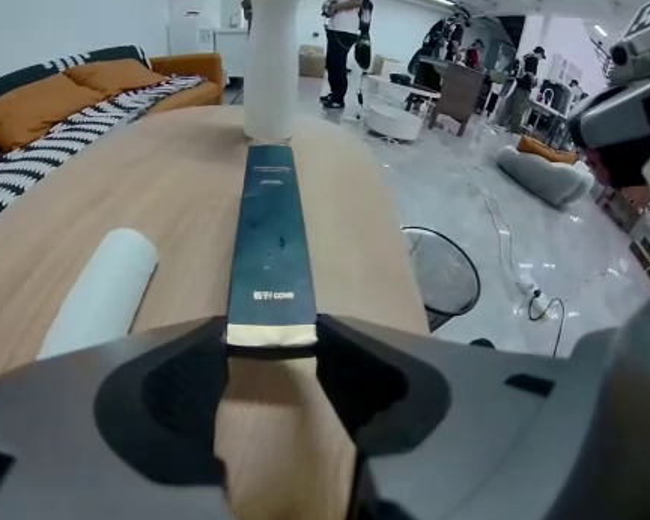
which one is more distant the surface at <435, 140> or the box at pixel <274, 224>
The surface at <435, 140>.
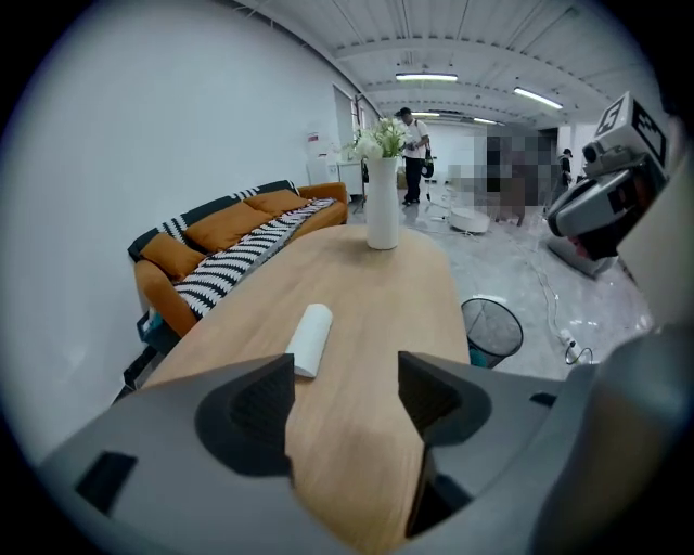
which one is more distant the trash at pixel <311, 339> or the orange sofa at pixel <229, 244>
The orange sofa.
